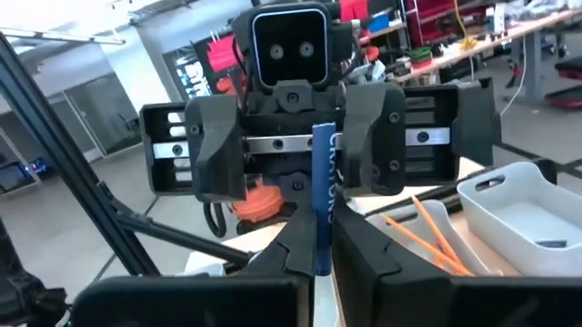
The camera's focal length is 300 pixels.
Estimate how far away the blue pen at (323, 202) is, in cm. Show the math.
True size: about 5.2 cm
Edge pixels: (323, 123), (323, 275)
Size in the image = 275 - 123 = 152 px
Distance from the camera = focal length * true size / size in the image = 300 * 5.2 / 152 = 10.3 cm
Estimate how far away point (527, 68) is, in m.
2.69
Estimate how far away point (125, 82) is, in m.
4.95
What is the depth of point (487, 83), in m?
1.76
